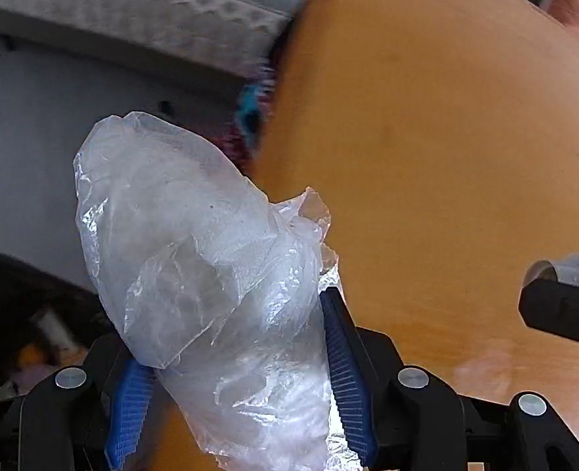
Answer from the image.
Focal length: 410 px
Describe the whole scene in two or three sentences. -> A crumpled, translucent whitish plastic item is held up close to the camera, between dark gripper fingers with blue inner surfaces. Behind it is a smooth orange-brown surface that looks like a wooden tabletop, with a grey area and some blurry dark and colourful items to the left. Part of another dark object shows at the right edge.
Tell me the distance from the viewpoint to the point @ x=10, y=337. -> 67.7 cm
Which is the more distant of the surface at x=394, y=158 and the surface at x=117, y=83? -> The surface at x=117, y=83
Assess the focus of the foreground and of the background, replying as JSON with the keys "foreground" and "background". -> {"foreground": "fairly sharp", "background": "blurry"}
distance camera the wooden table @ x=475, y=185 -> 25.0 cm
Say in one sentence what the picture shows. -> The picture shows a robotic or hand-held gripper holding a crumpled piece of translucent plastic above an orange-brown surface.
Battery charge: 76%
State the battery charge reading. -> 76%
